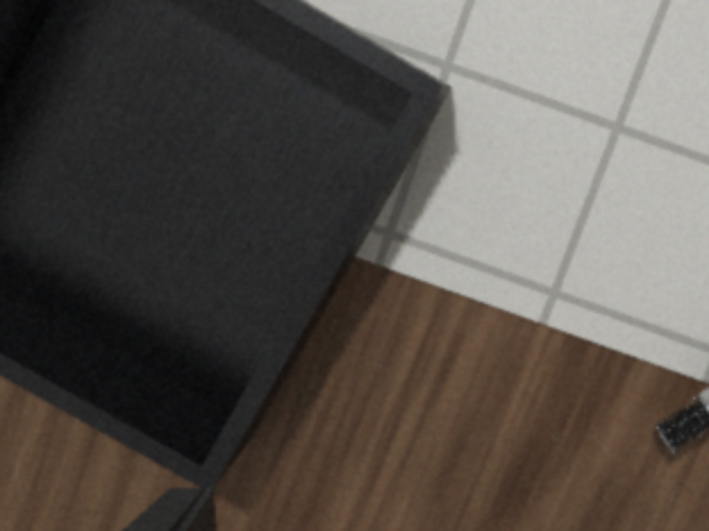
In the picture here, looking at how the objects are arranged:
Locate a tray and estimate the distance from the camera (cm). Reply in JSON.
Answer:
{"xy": [123, 166], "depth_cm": 23.6}

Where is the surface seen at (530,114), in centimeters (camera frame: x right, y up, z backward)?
(4.7, 4.0, -21.6)

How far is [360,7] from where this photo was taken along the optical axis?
0.22 meters

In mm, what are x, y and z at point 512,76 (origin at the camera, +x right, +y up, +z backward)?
(42, 50, -215)

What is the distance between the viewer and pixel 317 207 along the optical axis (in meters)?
0.23

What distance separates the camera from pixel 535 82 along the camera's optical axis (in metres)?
0.21

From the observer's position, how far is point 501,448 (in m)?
0.24

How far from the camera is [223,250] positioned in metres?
0.23

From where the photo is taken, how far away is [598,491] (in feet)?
0.77

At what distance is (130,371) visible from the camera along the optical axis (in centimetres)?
24.0

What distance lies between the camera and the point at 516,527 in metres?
0.24
